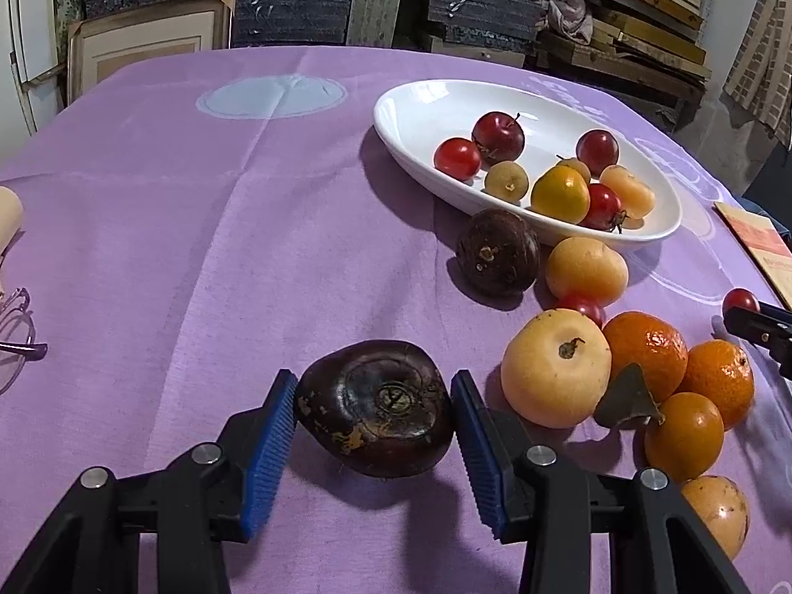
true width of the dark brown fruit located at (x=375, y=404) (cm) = 4.0
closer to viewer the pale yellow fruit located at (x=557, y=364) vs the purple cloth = pale yellow fruit
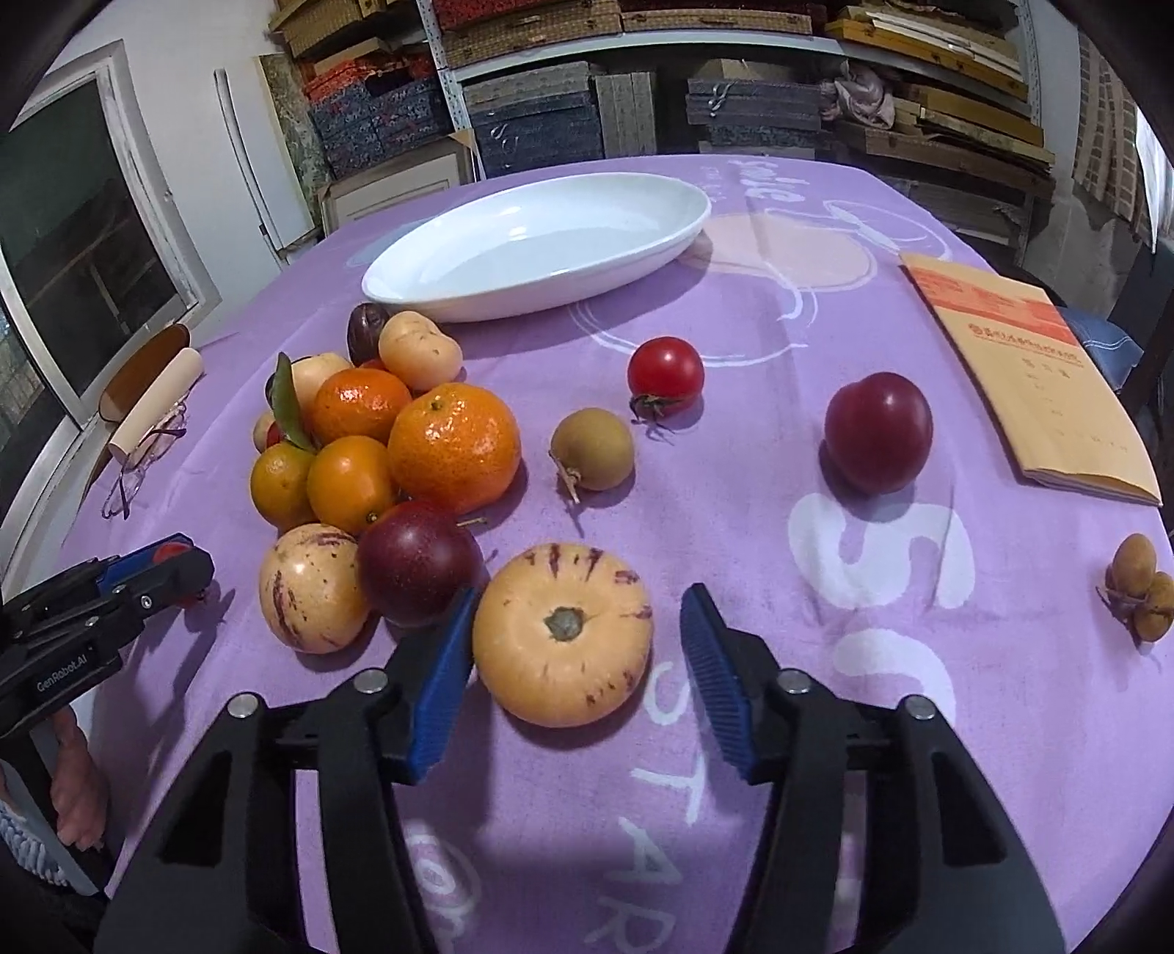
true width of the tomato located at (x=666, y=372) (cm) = 2.9
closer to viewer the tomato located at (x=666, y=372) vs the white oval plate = tomato
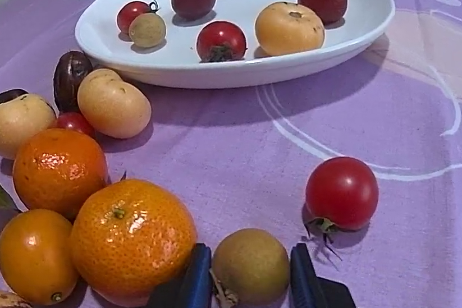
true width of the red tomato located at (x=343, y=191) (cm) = 2.9
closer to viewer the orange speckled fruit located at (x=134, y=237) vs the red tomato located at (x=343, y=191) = orange speckled fruit
